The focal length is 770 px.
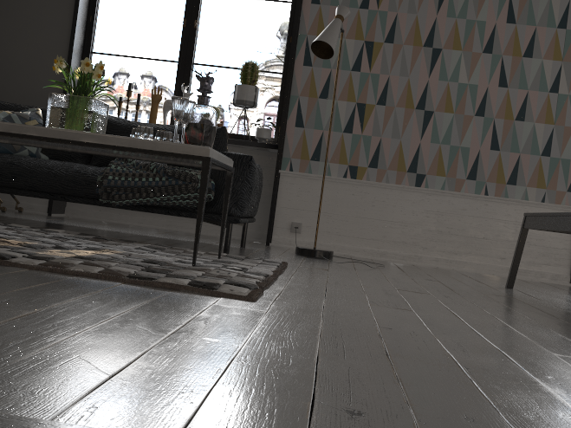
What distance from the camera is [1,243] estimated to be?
2.98 meters

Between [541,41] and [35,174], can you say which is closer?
[35,174]

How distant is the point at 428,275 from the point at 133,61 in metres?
34.7

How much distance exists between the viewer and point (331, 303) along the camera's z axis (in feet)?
8.61

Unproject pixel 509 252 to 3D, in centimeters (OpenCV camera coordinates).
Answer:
(169, 29, 591)

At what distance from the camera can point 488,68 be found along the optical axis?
5925mm

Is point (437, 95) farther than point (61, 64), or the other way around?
point (437, 95)

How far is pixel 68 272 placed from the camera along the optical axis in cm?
243

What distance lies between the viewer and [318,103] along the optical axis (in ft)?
19.7

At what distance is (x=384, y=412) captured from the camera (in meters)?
1.22

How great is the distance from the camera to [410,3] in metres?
5.96

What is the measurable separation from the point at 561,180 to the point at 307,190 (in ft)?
6.29

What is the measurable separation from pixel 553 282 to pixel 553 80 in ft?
5.04

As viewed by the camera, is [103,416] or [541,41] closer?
[103,416]

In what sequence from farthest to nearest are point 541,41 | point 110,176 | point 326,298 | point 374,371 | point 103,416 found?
point 541,41
point 110,176
point 326,298
point 374,371
point 103,416

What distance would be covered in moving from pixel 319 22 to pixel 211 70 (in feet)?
105

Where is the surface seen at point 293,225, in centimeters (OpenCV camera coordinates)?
(6, 9, 600)

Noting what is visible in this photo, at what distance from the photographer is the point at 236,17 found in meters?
37.2

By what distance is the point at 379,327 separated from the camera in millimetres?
2178

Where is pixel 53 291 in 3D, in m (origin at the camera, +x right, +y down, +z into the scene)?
(-0.62, 0.21, 2.02)

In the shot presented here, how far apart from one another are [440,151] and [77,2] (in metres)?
3.13

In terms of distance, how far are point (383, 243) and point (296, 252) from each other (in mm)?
1056

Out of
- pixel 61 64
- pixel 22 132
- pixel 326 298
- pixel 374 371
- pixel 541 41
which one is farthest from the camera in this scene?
pixel 541 41
